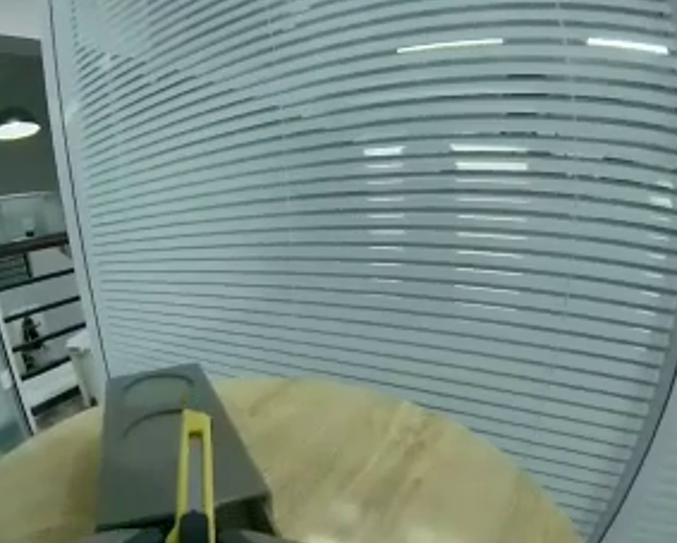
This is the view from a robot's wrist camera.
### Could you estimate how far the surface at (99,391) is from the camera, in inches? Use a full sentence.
In camera coordinates, the surface at (99,391) has a depth of 64.7in.

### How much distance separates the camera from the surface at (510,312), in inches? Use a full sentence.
Measured from the camera, the surface at (510,312) is 19.4in away.

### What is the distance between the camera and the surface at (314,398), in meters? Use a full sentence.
From the lens, the surface at (314,398) is about 0.483m away.

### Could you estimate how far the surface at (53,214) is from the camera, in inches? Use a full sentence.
The surface at (53,214) sits 77.3in from the camera.

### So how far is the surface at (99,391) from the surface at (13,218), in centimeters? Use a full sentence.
Taking depth into account, the surface at (99,391) and the surface at (13,218) are 127.6cm apart.

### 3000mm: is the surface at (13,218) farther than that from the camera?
no

